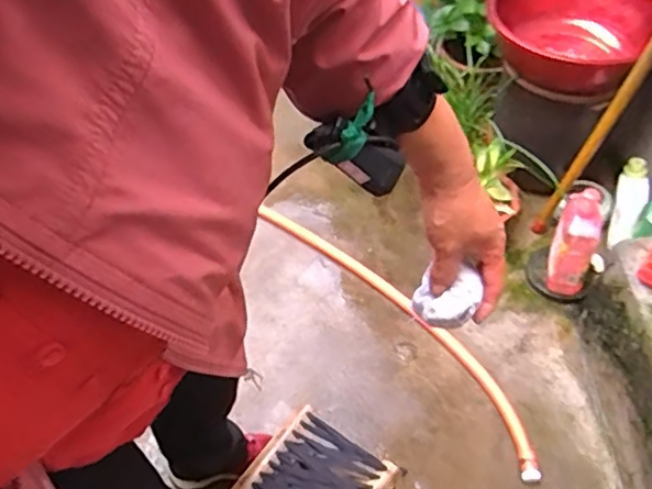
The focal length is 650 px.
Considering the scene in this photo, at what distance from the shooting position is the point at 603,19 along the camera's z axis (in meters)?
1.700

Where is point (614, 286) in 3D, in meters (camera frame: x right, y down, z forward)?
(0.593, 0.089, 1.371)

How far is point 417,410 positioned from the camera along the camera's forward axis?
142.8 cm

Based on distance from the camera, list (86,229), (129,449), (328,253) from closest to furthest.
1. (86,229)
2. (129,449)
3. (328,253)

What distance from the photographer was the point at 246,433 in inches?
52.27

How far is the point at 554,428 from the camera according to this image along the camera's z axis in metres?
1.400

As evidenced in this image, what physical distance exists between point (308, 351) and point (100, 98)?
138.4 centimetres

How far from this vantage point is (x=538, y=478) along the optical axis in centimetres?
132.7

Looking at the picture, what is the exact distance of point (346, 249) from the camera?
1719mm

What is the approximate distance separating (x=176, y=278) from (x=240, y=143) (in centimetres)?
5.8

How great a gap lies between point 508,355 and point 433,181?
107.5 cm

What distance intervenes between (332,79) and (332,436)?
872 mm

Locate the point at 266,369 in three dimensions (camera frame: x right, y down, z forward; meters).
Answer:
(-0.141, 0.296, 1.508)

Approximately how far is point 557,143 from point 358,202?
21.41 inches

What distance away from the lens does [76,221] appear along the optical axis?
0.669 ft

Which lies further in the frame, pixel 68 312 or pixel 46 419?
pixel 46 419

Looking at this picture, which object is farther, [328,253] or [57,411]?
[328,253]

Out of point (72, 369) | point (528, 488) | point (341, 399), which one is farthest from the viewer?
point (341, 399)

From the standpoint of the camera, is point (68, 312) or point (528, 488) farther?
point (528, 488)

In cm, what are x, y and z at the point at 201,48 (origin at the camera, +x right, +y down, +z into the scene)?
(-4.4, -6.8, 23.1)

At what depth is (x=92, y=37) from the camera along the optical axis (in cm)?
18.9

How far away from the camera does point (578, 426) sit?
4.627ft
